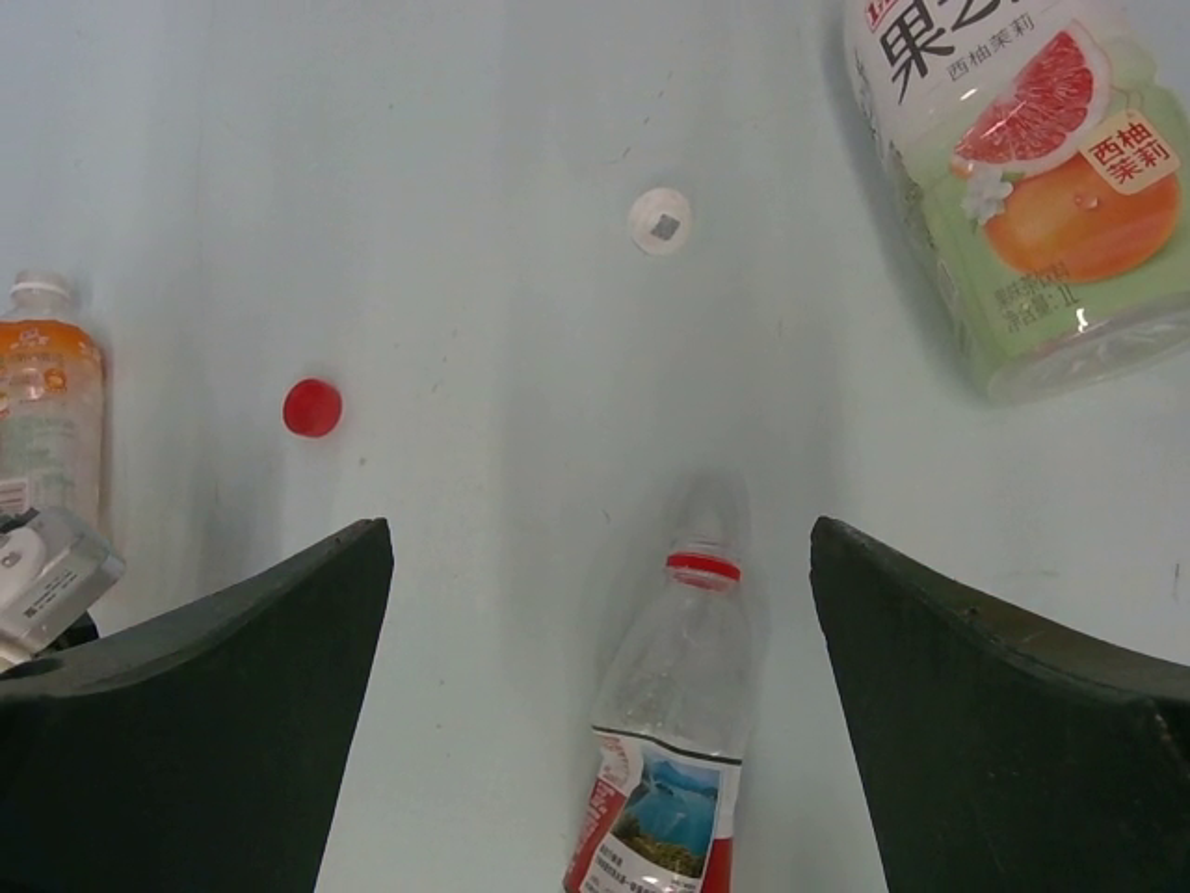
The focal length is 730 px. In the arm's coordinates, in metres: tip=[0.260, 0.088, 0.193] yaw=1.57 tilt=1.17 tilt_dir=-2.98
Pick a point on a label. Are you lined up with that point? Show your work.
Label: pixel (655, 836)
Going straight down, the gripper lands at: (755, 586)
Offset right in the picture ≈ -0.028 m
Offset up in the picture ≈ -0.088 m
Picture right, in the arm's axes = (cos(yaw), sin(yaw)) = (cos(1.57), sin(1.57)) = (0.001, 1.000)
Picture up, in the arm's axes = (-sin(yaw), cos(yaw)) = (-1.000, 0.001)
Move = offset right × picture right + offset up × picture up = -0.028 × (0.001, 1.000) + (-0.088) × (-1.000, 0.001) = (0.088, -0.028) m
New position = tip + move = (0.260, 0.088) + (0.088, -0.028) = (0.348, 0.060) m
Distance to move = √(0.088² + (-0.028)²) = 0.092 m
Lined up (within 0.02 m)? 0.092 ≥ 0.02, so no
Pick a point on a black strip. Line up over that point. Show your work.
Black strip: pixel (726, 761)
Going straight down, the gripper lands at: (755, 586)
Offset right in the picture ≈ -0.005 m
Offset up in the picture ≈ -0.064 m
Picture right, in the arm's axes = (cos(yaw), sin(yaw)) = (cos(1.57), sin(1.57)) = (0.001, 1.000)
Picture up, in the arm's axes = (-sin(yaw), cos(yaw)) = (-1.000, 0.001)
Move = offset right × picture right + offset up × picture up = -0.005 × (0.001, 1.000) + (-0.064) × (-1.000, 0.001) = (0.064, -0.005) m
New position = tip + move = (0.260, 0.088) + (0.064, -0.005) = (0.324, 0.083) m
Distance to move = √(0.064² + (-0.005)²) = 0.064 m
Lined up already (within 0.02 m)? 0.064 ≥ 0.02, so no
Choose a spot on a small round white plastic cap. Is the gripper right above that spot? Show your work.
Small round white plastic cap: pixel (659, 218)
Going straight down, the gripper lands at: (755, 586)
Offset right in the picture ≈ -0.036 m
Offset up in the picture ≈ 0.178 m
Picture right, in the arm's axes = (cos(yaw), sin(yaw)) = (cos(1.57), sin(1.57)) = (0.001, 1.000)
Picture up, in the arm's axes = (-sin(yaw), cos(yaw)) = (-1.000, 0.001)
Move = offset right × picture right + offset up × picture up = -0.036 × (0.001, 1.000) + 0.178 × (-1.000, 0.001) = (-0.178, -0.036) m
New position = tip + move = (0.260, 0.088) + (-0.178, -0.036) = (0.082, 0.052) m
Distance to move = √((-0.178)² + (-0.036)²) = 0.182 m
Lined up (within 0.02 m)? 0.182 ≥ 0.02, so no
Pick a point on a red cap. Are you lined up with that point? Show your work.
Red cap: pixel (311, 410)
Going straight down, the gripper lands at: (755, 586)
Offset right in the picture ≈ -0.235 m
Offset up in the picture ≈ 0.100 m
Picture right, in the arm's axes = (cos(yaw), sin(yaw)) = (cos(1.57), sin(1.57)) = (0.001, 1.000)
Picture up, in the arm's axes = (-sin(yaw), cos(yaw)) = (-1.000, 0.001)
Move = offset right × picture right + offset up × picture up = -0.235 × (0.001, 1.000) + 0.100 × (-1.000, 0.001) = (-0.100, -0.235) m
New position = tip + move = (0.260, 0.088) + (-0.100, -0.235) = (0.160, -0.147) m
Distance to move = √((-0.100)² + (-0.235)²) = 0.255 m
Lined up (within 0.02 m)? 0.255 ≥ 0.02, so no
